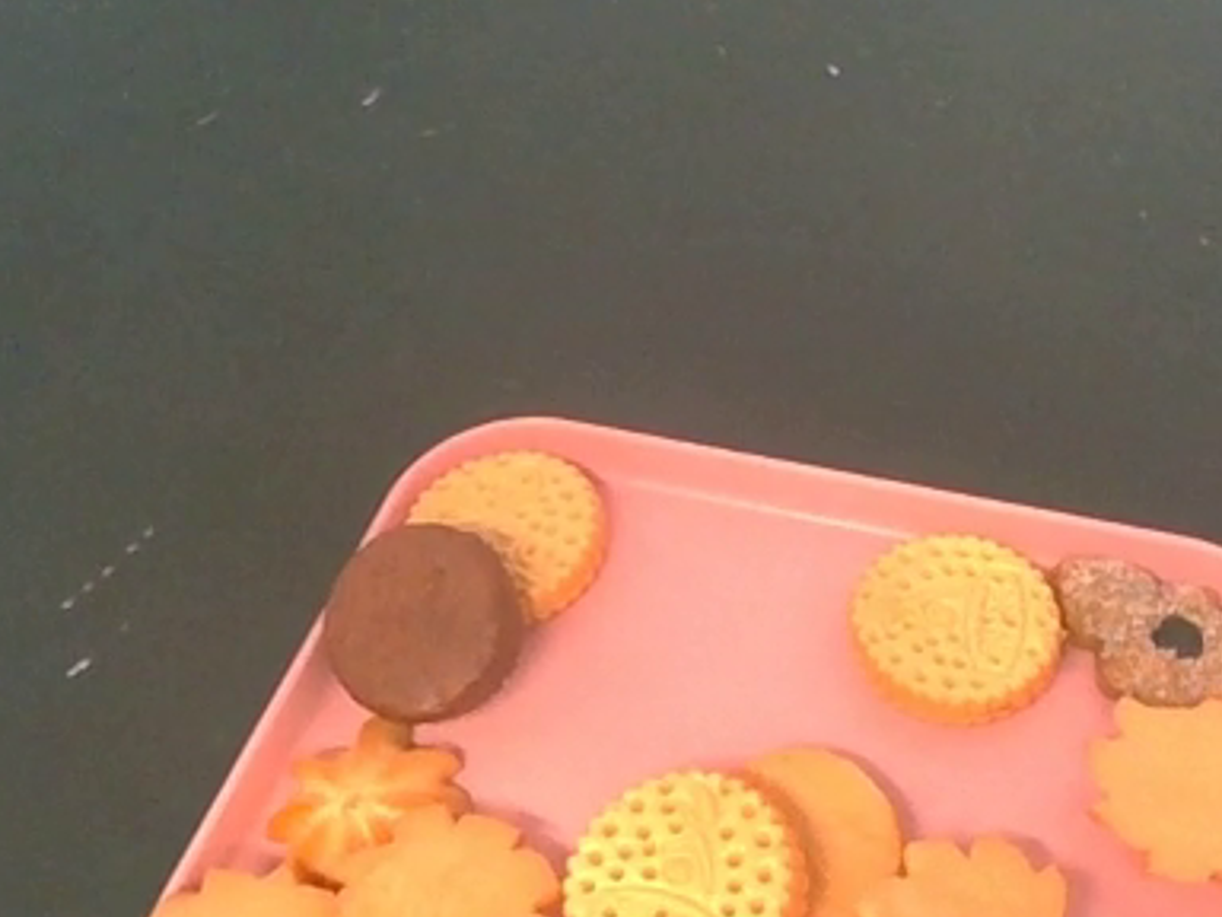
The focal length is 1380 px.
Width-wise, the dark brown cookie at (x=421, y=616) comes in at 4.4 centimeters.
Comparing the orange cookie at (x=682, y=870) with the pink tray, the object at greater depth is the pink tray.
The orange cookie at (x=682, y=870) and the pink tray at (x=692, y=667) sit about 5.8 centimeters from each other.
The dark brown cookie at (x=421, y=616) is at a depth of 29.8 centimeters.
